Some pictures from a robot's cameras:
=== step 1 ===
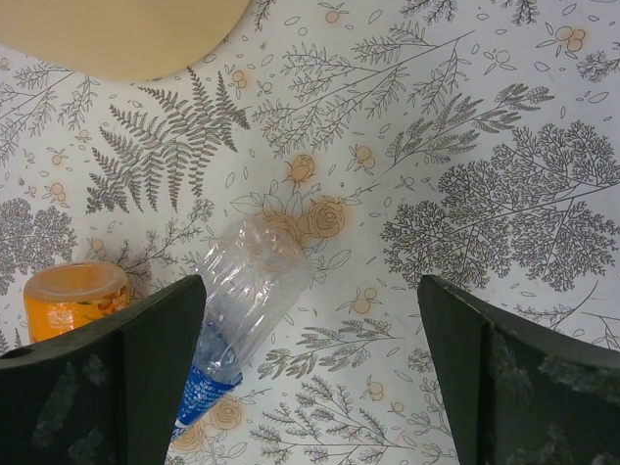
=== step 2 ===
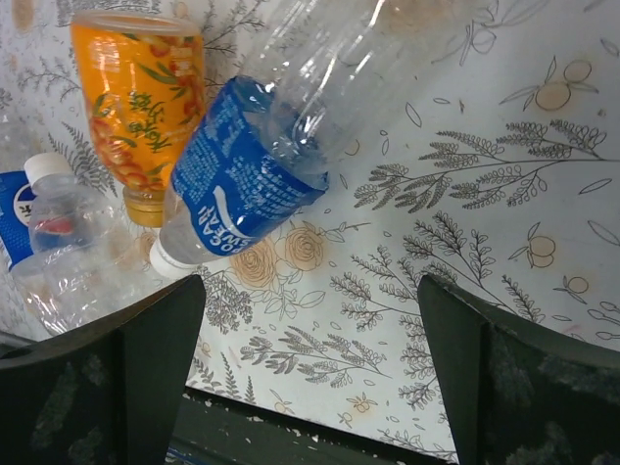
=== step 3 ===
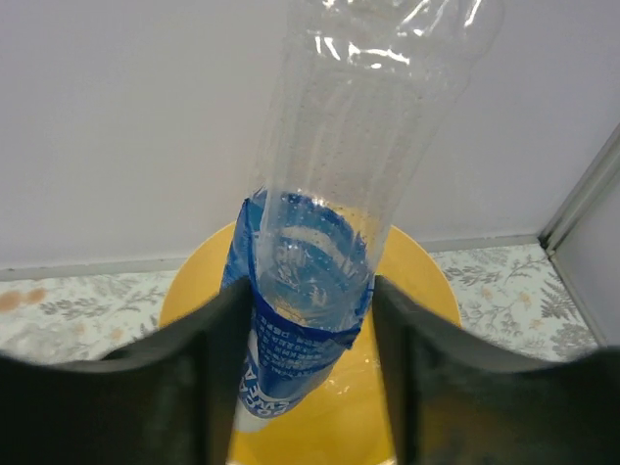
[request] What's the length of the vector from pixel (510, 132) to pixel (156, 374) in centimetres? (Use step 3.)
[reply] 54.8cm
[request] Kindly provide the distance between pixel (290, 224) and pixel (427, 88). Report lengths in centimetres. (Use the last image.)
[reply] 37.2cm
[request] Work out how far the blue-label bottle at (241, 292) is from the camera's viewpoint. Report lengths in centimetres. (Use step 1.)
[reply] 29.0cm
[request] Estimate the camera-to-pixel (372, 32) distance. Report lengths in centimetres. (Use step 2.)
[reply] 18.1cm
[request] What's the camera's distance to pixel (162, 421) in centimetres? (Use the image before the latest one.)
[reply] 11.1cm
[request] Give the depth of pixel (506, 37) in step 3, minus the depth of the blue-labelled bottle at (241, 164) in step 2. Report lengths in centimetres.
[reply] 23.6cm
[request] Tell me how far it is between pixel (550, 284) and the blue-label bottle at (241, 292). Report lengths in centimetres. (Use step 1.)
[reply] 21.2cm
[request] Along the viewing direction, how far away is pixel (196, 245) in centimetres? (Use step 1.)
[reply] 29.6cm
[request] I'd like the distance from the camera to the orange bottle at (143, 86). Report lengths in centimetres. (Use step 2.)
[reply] 18.8cm
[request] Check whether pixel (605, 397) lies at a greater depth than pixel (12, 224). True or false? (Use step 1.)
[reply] false
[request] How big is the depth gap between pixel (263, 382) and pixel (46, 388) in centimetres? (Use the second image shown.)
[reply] 19.7cm
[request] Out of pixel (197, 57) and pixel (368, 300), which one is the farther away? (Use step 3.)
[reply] pixel (197, 57)
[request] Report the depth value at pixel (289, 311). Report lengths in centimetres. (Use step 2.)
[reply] 23.8cm
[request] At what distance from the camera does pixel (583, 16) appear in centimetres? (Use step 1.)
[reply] 23.3cm
